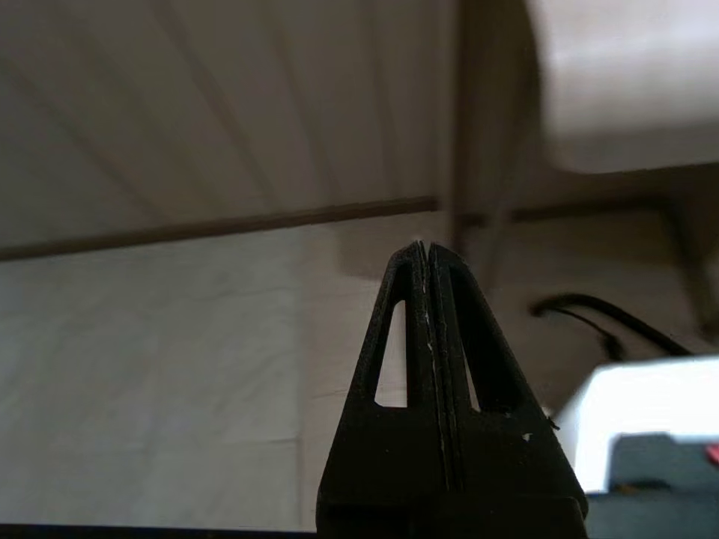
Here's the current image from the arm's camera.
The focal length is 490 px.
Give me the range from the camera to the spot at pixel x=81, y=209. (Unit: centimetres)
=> 120.7 centimetres
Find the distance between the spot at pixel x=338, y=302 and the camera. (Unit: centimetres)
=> 113.5 centimetres
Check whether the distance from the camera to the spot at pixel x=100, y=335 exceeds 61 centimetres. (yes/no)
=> yes
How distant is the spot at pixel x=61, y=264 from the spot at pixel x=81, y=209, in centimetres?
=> 24.5 centimetres
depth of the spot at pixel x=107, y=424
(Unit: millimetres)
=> 1157 millimetres
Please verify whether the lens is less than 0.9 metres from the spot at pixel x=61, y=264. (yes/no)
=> no
